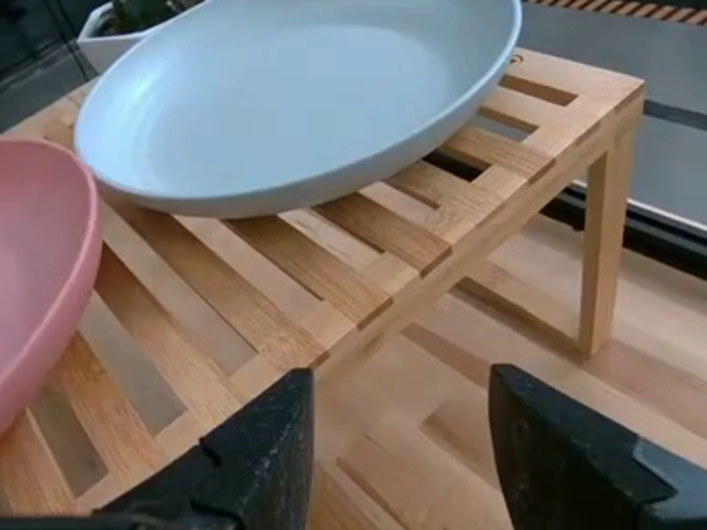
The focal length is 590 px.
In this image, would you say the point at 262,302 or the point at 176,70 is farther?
the point at 176,70

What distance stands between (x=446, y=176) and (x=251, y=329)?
91 mm

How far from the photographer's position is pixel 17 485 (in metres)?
0.17

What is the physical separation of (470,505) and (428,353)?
0.328 ft

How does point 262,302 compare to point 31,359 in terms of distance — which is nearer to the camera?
point 31,359

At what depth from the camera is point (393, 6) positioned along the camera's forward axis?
290 mm

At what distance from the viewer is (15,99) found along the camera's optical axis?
2.79m

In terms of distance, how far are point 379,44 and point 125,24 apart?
32.7 cm

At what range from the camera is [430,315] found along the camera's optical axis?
0.39 metres

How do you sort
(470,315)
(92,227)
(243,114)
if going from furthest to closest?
1. (470,315)
2. (243,114)
3. (92,227)

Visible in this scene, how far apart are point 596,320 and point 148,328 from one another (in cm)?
23.7

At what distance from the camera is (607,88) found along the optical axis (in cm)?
23.8

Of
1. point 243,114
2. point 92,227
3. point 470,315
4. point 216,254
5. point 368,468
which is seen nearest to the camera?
point 92,227

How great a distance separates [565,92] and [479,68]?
3.7cm

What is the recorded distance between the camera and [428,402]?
0.35 metres

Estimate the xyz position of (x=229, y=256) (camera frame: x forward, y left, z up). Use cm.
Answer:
(23.1, 4.8, 0.3)

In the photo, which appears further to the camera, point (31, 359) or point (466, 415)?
point (466, 415)

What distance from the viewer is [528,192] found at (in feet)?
0.71

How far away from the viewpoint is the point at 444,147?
235 millimetres

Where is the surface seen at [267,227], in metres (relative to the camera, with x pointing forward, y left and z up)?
(0.224, 0.032, 0.014)

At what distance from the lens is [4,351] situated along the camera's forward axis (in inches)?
7.90

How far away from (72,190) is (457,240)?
0.454ft

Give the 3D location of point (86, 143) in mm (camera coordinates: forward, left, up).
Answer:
(242, 109, 50)
